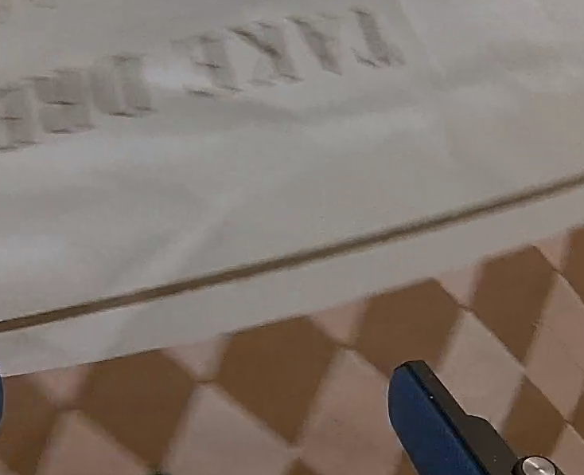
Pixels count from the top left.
Prompt: Depth reading at the surface at (463,258)? Roughly is fine.
Response: The depth is 220 millimetres.

Prompt: I'd like the distance from the camera to the surface at (534,347). Roughly is fine.
Response: The surface at (534,347) sits about 227 millimetres away.

Prompt: How far is the surface at (463,258) to the surface at (288,256)? Roughly is fine.
Response: That's roughly 83 millimetres.

